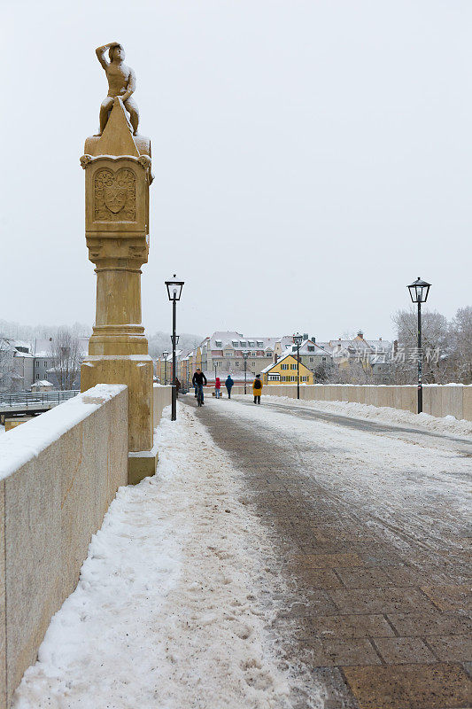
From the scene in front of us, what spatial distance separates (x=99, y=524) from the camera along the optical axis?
12.5ft

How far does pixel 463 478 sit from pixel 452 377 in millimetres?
54654

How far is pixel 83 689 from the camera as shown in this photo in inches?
81.2

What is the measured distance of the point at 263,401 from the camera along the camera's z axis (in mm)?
30484

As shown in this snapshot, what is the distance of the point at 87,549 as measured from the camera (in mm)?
3324

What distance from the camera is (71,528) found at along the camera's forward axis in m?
2.79

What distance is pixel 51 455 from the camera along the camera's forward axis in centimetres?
229

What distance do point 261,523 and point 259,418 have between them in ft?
36.1

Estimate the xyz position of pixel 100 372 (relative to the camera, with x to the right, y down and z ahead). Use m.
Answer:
(-1.46, 0.20, 5.74)

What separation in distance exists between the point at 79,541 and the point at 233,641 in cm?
106

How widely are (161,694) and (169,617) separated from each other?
65 cm

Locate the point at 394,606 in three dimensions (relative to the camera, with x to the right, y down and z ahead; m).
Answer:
(0.87, 1.38, 2.90)

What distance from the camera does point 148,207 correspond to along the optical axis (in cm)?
625

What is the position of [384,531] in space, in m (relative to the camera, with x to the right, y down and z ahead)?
(1.19, 1.42, 4.27)

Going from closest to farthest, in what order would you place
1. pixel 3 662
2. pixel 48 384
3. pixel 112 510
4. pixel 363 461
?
pixel 3 662 → pixel 112 510 → pixel 363 461 → pixel 48 384

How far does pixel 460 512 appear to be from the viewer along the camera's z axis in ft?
15.7

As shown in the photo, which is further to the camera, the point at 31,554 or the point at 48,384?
the point at 48,384

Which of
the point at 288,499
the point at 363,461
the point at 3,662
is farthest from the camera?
the point at 363,461

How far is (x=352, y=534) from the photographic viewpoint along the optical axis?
13.7 feet

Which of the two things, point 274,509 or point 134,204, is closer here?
point 274,509

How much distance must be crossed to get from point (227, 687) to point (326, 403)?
75.9ft

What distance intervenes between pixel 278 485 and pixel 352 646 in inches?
139

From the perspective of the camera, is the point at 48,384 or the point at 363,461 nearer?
the point at 363,461
